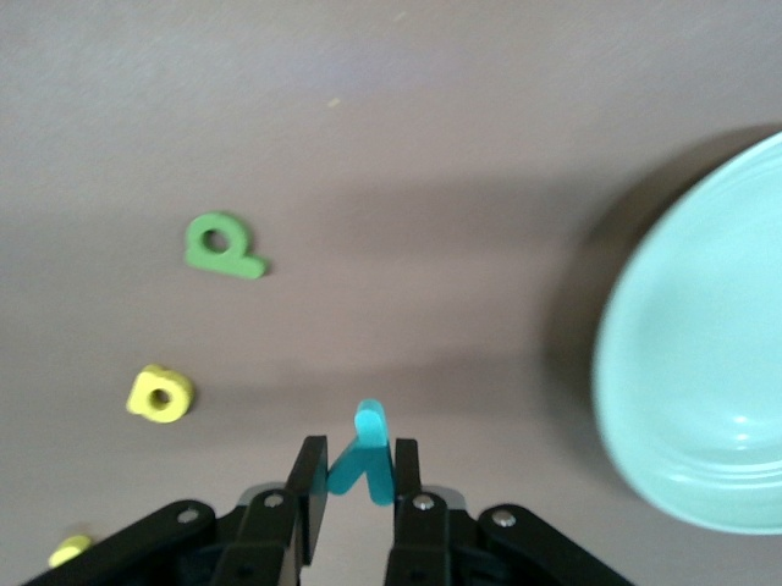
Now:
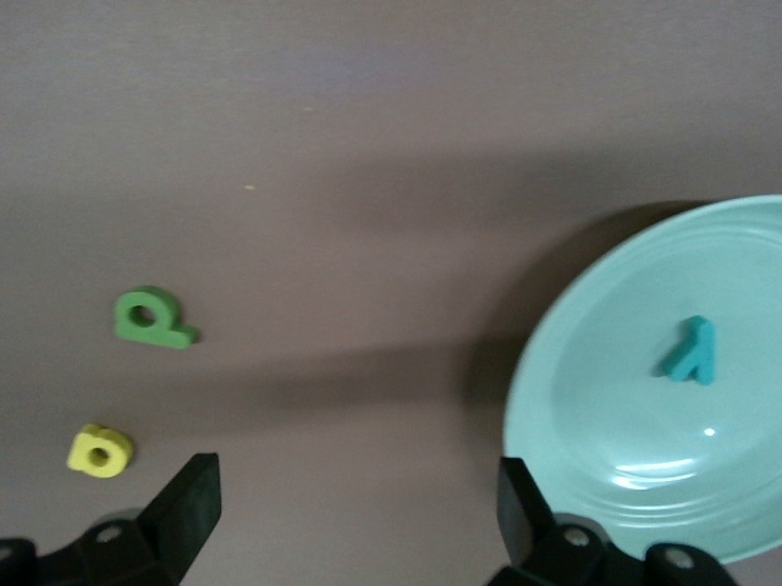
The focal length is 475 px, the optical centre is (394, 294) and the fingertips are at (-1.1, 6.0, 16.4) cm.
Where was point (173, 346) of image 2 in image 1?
[245, 276]
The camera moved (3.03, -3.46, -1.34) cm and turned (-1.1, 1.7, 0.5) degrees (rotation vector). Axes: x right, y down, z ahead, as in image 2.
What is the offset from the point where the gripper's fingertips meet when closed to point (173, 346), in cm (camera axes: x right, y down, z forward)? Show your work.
Match in image 1: (245, 276)
Lens distortion: small
Corrected for the turn = (245, 276) rotated by (1.1, -1.7, -0.5) degrees = (229, 268)
Shift in y = 268 - 346 = -78 px
Pixels from centre = 268 - 294 = -26 px
Depth = (focal length × move down - pixels from centre × move ahead) / shift = (475 × (-3.46) - (-26) × (-1.34)) / (-78) = (-1643.5 - 34.84) / (-78) = -1678.34 / (-78) = 21.5 cm
Right of the camera = (x - centre x) × depth / focal length = (173 - 394) × 21.5 / 475 = -10.0 cm
Down from the camera = (y - centre y) × depth / focal length = (346 - 294) × 21.5 / 475 = 2.4 cm
From the fingertips = (right, down, depth) - fingertips = (-10.0, 2.4, 21.5) - (-1.1, 6.0, 16.4) = (-8.9, -3.6, 5.1) cm
Between the fingers? no
